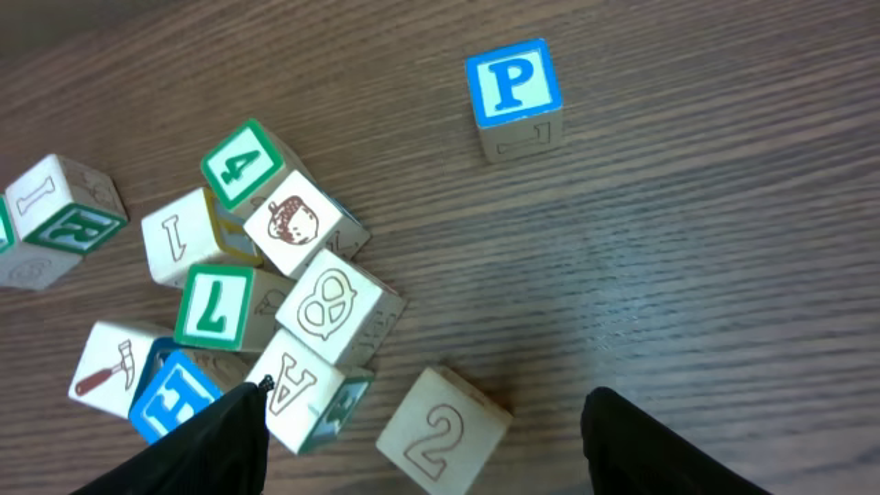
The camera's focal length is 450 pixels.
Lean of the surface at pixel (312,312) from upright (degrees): 90°
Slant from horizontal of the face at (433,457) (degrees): 1°
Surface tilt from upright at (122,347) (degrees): 89°
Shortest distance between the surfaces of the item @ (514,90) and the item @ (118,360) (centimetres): 13.8 cm
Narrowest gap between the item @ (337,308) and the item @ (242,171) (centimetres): 3.6 cm
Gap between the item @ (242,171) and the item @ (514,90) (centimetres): 7.3 cm
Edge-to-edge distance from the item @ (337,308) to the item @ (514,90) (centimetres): 6.2 cm
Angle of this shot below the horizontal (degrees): 71°
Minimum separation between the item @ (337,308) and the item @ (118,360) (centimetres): 4.9 cm
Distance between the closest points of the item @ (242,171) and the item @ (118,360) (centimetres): 5.1 cm
